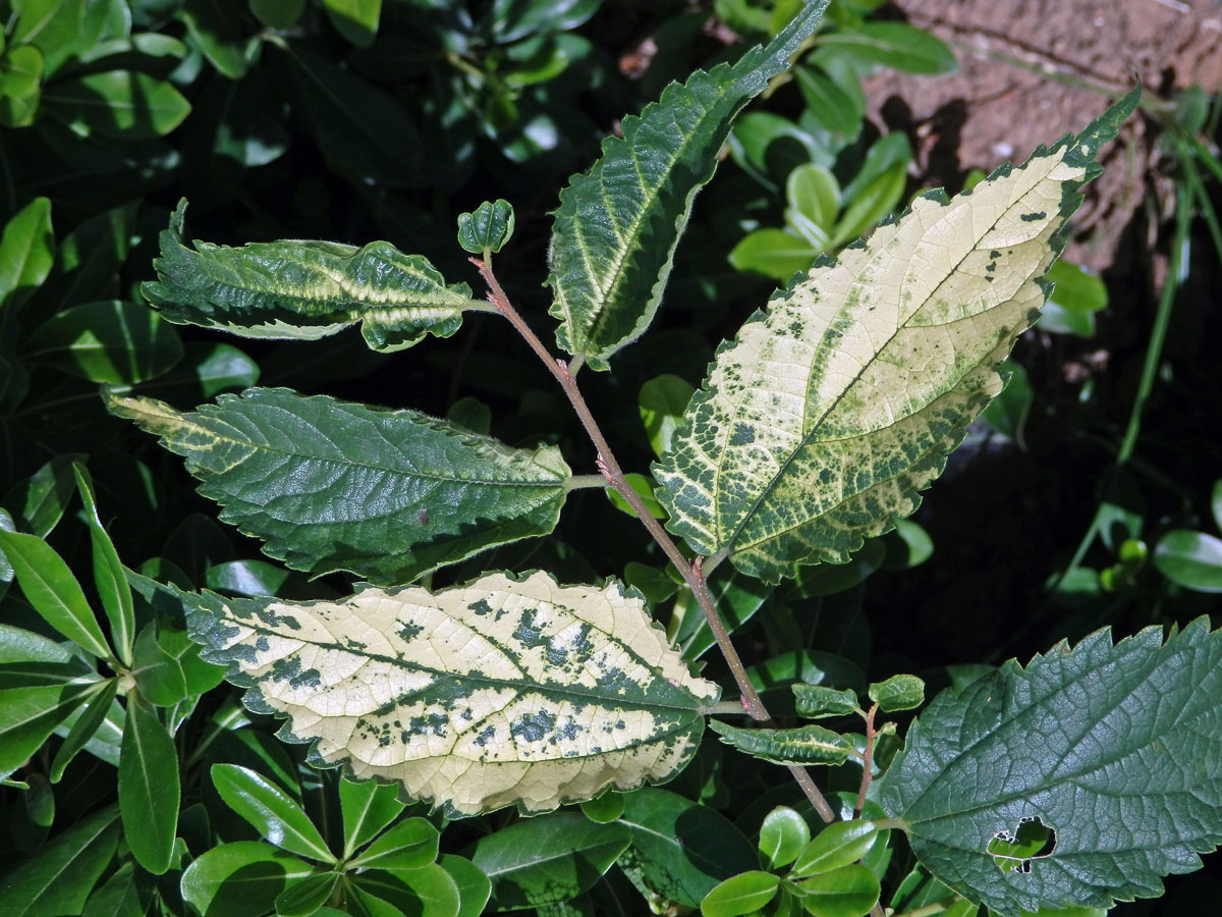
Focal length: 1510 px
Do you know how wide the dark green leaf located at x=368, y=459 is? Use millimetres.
Best guess: 29 millimetres.

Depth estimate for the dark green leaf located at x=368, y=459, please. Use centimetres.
Depth: 26.9 centimetres.

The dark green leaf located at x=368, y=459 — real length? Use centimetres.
I'd say 8.2 centimetres.

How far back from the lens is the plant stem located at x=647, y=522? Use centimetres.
27.3 centimetres, roughly.

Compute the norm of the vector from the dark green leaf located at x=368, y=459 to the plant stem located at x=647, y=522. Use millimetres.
Around 51 millimetres, point to point.

